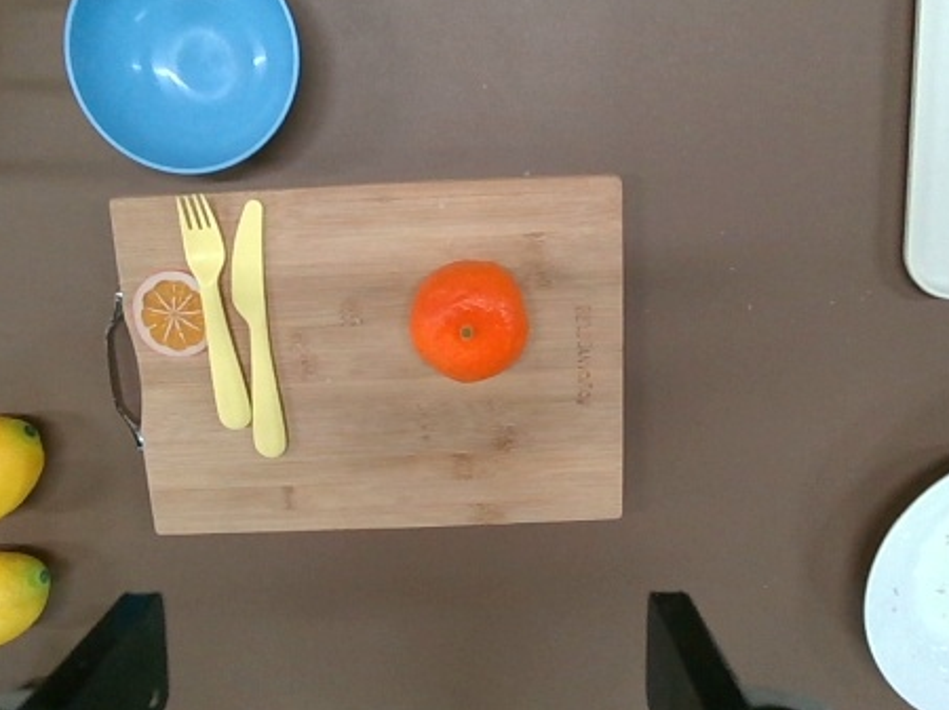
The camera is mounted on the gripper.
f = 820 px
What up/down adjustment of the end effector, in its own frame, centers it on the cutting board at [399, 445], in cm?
You'd move 7.1 centimeters down.
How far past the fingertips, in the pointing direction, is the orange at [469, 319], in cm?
That'd be 31.9 centimeters.
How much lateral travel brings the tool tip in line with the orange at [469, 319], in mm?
Best guess: 15 millimeters right.
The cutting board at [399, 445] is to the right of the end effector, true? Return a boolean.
false
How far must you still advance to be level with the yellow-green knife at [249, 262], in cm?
Approx. 37.2 centimeters.
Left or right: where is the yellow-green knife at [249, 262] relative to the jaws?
For the yellow-green knife at [249, 262], it's left.
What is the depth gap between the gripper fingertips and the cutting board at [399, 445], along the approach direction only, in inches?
Something like 15.4 inches.
